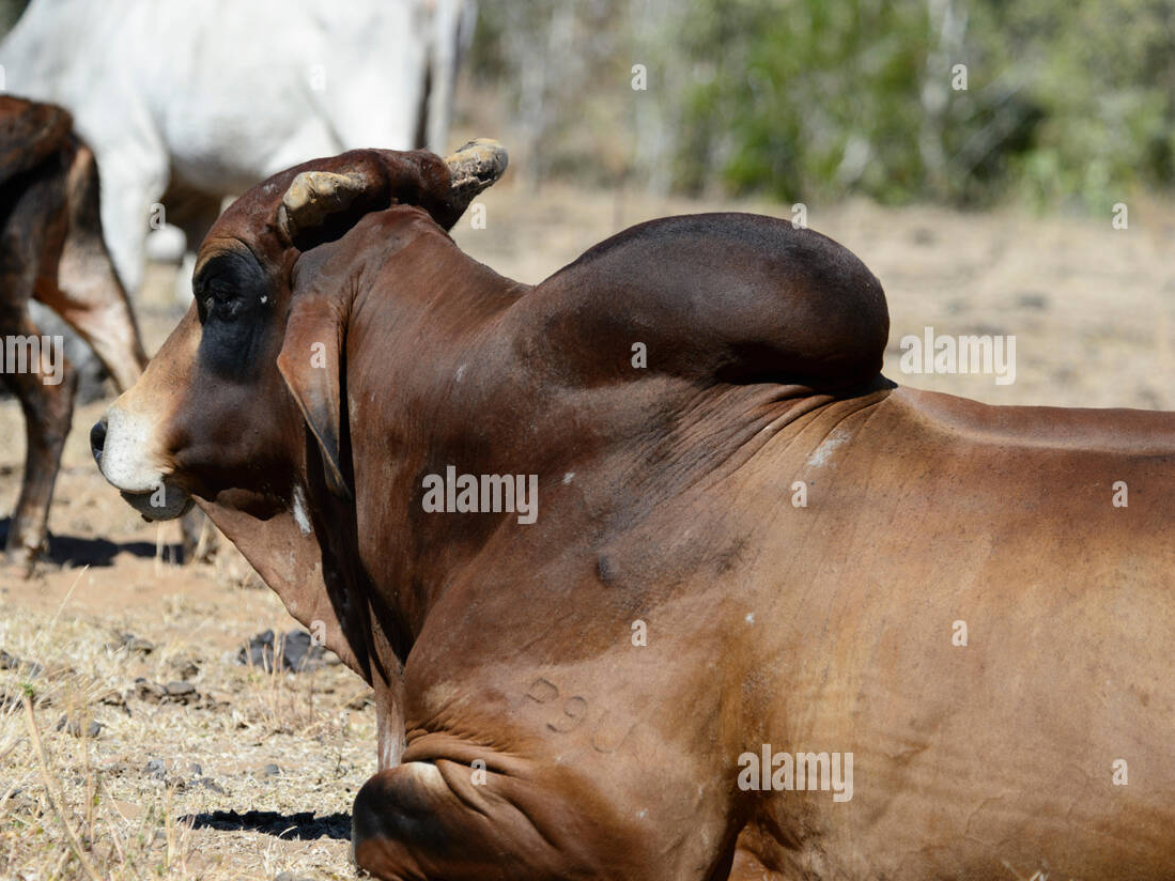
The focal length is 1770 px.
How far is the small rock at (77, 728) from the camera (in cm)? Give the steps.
Edges: (56, 725), (102, 730)
Physical size ≈ 11.7 cm
Size in pixels = √((102 − 56)² + (730 − 725)²) = 46 px
Distance from the camera = focal length × physical size / size in pixels = 1770 × 11.7 / 46 = 450.2 cm
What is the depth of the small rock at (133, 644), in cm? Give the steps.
Edges: (113, 637), (154, 650)
Physical size ≈ 13.0 cm
Size in pixels = √((154 − 113)² + (650 − 637)²) = 43 px
Distance from the camera = focal length × physical size / size in pixels = 1770 × 13.0 / 43 = 535.1 cm
